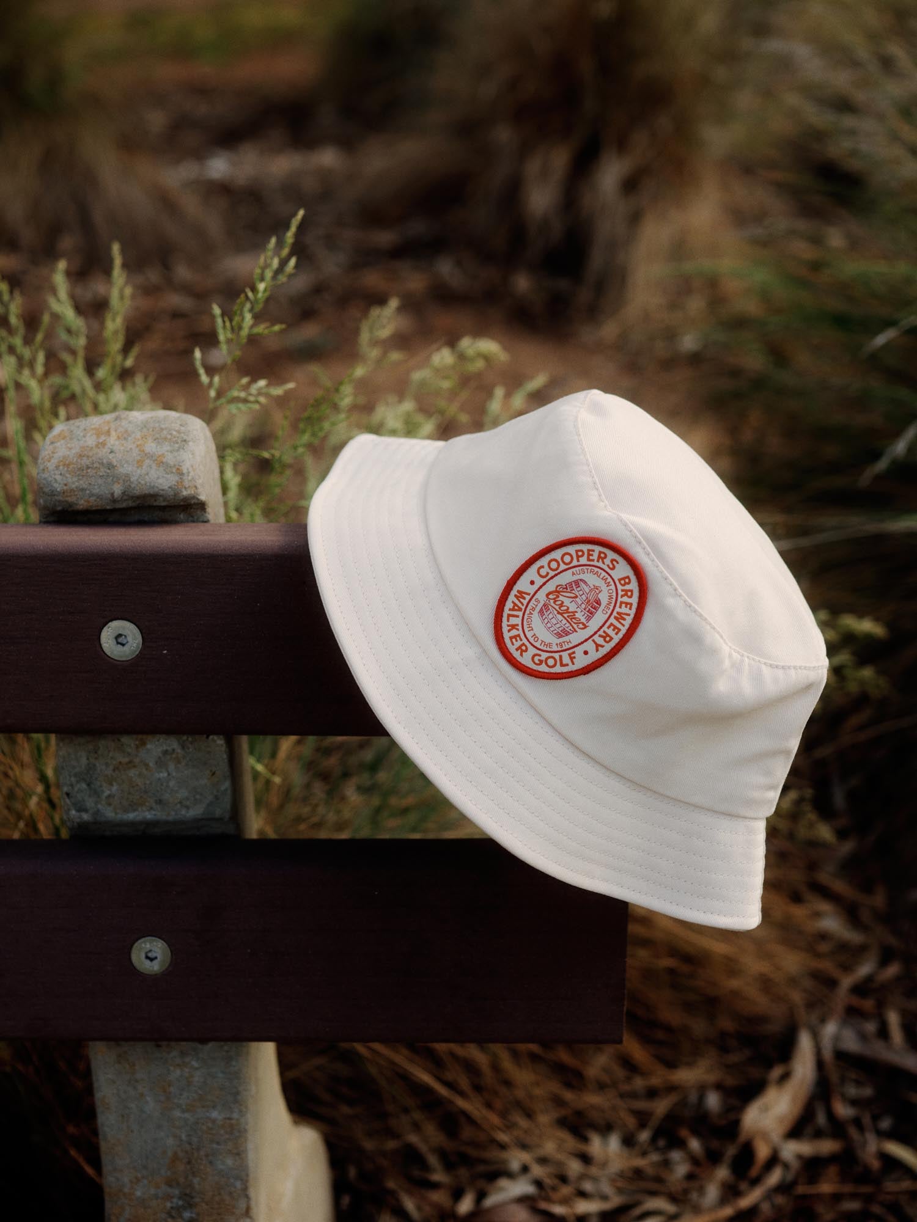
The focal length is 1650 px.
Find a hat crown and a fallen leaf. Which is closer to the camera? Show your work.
Hat crown: pixel (693, 607), depth ≈ 80.4 cm
Fallen leaf: pixel (780, 1103), depth ≈ 126.2 cm
Comparison: 80.4 < 126.2
Closer: hat crown
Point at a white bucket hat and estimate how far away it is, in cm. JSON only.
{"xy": [576, 644], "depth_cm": 80.6}
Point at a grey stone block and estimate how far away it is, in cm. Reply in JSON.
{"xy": [131, 469], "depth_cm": 85.9}
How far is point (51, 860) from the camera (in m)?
0.896
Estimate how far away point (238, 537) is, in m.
0.859
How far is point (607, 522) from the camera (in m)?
0.808
